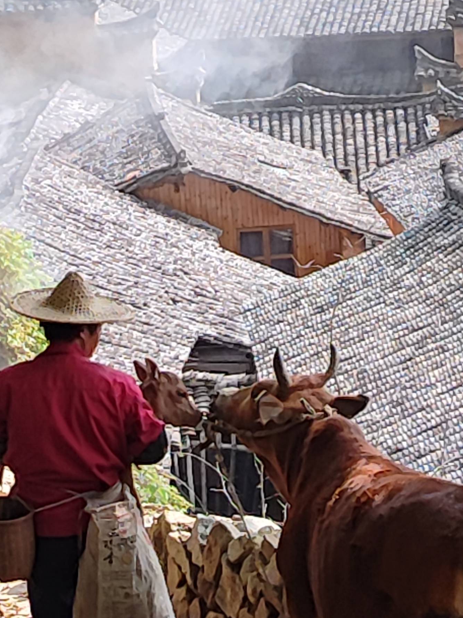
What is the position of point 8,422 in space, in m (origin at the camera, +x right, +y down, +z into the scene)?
(-0.85, 0.43, 6.09)

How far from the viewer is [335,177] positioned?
3405 cm

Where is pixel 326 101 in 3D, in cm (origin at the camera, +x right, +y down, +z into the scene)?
(226, -494, 3898)

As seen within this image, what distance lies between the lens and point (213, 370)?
63.7 ft

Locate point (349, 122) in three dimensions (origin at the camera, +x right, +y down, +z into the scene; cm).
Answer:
(277, -434, 3823)

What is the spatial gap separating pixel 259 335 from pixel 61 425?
15.0 m

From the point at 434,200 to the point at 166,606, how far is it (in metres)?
24.0

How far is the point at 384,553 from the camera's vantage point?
5.88m

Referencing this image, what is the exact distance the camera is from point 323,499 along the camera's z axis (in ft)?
21.3

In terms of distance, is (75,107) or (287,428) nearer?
(287,428)

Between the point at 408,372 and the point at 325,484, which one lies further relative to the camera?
the point at 408,372

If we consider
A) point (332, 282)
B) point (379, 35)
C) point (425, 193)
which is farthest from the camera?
point (379, 35)

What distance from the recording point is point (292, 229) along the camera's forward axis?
29.7 metres

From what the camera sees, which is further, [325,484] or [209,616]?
[209,616]

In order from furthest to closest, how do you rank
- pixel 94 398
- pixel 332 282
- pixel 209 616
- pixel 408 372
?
pixel 332 282 > pixel 408 372 > pixel 209 616 > pixel 94 398

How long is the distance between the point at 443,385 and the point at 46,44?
2351 cm

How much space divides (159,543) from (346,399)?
3.12 m

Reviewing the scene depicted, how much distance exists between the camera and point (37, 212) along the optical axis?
24.2m

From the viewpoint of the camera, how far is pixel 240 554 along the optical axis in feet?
29.3

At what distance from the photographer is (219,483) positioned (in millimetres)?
15871

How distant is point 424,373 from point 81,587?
11.4m

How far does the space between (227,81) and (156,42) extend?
2.46m

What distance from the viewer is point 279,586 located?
8479mm
